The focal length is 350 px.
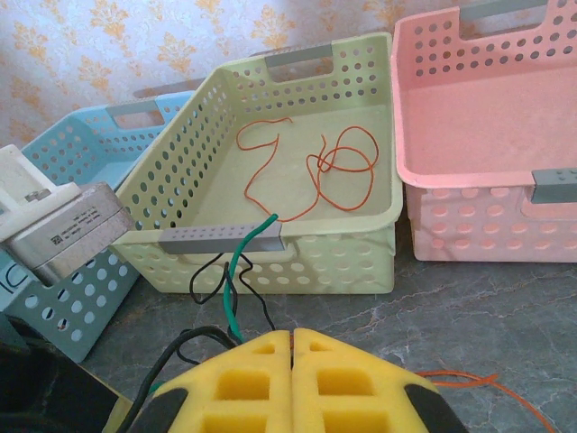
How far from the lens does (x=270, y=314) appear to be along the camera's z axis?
0.257m

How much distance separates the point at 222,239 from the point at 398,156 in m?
0.114

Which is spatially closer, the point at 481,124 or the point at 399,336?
the point at 399,336

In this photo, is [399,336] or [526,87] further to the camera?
[526,87]

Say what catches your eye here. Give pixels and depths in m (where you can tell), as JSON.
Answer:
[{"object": "green cable", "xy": [228, 294]}, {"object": "green basket", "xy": [181, 180], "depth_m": 0.345}]

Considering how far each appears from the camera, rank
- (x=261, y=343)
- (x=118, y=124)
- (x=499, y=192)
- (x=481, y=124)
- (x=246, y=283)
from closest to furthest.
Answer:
(x=261, y=343) < (x=499, y=192) < (x=246, y=283) < (x=481, y=124) < (x=118, y=124)

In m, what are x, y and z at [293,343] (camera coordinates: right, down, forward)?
(0.000, 0.030, 0.081)

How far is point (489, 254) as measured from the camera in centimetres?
22.8

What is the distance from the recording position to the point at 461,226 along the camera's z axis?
0.695ft

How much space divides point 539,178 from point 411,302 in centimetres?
10.8

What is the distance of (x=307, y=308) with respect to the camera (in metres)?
0.252

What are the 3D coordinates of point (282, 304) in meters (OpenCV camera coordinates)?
(-0.007, 0.067, 0.260)

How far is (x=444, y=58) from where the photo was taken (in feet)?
1.302

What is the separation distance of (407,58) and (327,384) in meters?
0.414

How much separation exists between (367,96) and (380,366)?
1.288 feet

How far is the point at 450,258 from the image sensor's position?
23.8 centimetres

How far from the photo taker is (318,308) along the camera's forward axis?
9.82 inches

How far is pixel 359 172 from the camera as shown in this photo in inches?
13.36
